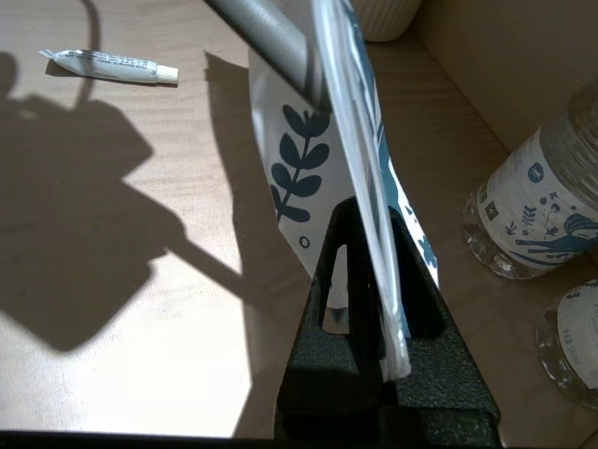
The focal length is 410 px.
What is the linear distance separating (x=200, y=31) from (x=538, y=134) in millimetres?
237

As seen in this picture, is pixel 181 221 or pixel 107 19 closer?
pixel 181 221

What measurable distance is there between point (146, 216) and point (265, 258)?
65 millimetres

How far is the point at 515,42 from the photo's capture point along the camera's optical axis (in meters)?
0.285

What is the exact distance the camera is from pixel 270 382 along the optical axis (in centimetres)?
19.0

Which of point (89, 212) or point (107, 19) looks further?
point (107, 19)

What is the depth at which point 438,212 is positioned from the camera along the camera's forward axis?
0.267 meters

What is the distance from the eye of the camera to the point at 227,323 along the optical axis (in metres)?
0.199

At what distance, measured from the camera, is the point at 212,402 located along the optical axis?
0.593 feet

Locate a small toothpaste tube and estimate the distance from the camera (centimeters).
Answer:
[113,65], 25.2 centimeters

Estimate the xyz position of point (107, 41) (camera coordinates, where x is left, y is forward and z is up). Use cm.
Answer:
(12.4, 27.4, 11.9)

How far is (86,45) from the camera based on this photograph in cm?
26.7

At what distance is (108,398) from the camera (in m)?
0.174

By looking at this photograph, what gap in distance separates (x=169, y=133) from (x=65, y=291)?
0.346 ft

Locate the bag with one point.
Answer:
(302,155)

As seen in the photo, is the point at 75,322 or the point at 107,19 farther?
the point at 107,19

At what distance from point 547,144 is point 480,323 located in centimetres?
10.7

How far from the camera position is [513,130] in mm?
307

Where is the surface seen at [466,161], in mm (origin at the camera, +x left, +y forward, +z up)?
(-128, 300, 48)
